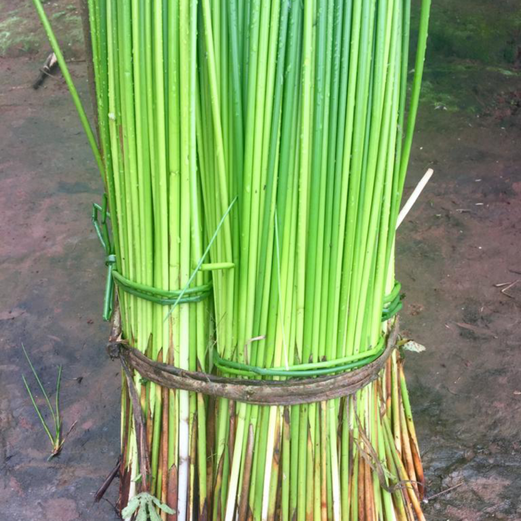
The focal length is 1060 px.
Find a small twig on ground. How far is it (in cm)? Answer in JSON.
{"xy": [107, 482], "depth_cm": 98.5}
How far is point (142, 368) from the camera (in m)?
0.83
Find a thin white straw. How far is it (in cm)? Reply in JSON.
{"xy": [414, 197], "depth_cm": 84.9}
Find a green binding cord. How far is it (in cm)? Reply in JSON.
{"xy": [324, 365], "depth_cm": 78.1}
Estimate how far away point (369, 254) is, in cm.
77.4
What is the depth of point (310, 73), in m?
0.71
